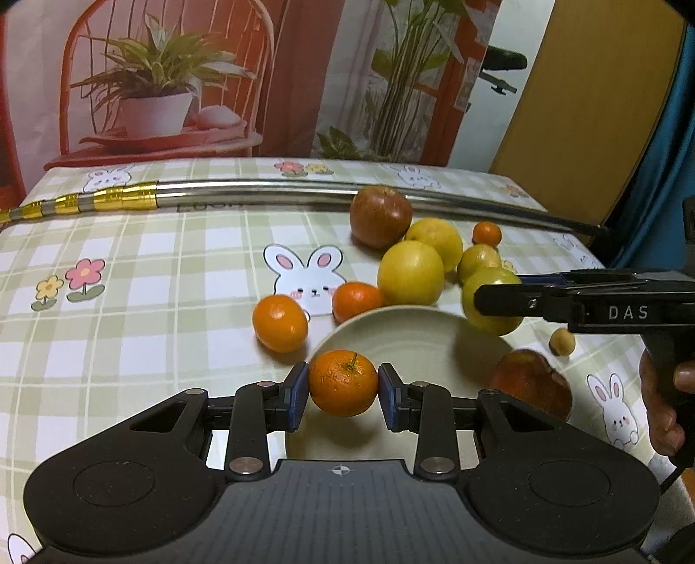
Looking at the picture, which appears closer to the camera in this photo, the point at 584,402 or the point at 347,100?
the point at 584,402

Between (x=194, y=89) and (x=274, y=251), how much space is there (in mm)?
424

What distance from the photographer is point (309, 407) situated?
0.581 feet

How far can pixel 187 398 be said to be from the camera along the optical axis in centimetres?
8.9

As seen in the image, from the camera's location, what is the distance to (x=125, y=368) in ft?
0.578

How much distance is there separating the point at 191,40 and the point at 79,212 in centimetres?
36.5

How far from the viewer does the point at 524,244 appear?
415mm

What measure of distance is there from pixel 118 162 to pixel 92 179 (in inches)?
8.44

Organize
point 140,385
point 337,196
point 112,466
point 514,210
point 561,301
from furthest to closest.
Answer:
point 514,210
point 337,196
point 140,385
point 561,301
point 112,466

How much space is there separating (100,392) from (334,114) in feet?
2.119

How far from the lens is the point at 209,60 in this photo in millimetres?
427

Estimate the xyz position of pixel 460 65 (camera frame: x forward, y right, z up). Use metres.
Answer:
(0.590, 0.282, 0.538)

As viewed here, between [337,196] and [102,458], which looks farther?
[337,196]

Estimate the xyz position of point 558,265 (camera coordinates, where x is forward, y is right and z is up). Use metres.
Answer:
(0.401, 0.323, 0.041)

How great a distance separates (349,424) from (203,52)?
23.57 inches

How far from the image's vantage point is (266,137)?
0.597 m

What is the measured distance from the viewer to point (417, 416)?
10.1cm

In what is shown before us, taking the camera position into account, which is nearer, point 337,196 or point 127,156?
point 337,196

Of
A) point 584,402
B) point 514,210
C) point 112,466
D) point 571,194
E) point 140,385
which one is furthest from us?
point 571,194

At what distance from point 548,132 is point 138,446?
2.600ft

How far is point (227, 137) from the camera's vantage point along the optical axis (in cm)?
55.7

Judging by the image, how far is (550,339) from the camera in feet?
0.907

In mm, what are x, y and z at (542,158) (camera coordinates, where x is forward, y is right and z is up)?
(575, 450, 301)
